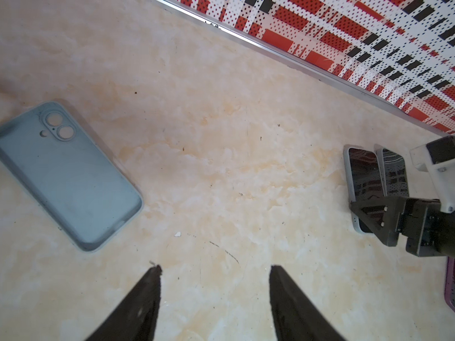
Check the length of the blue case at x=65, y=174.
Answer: ~15.1 cm
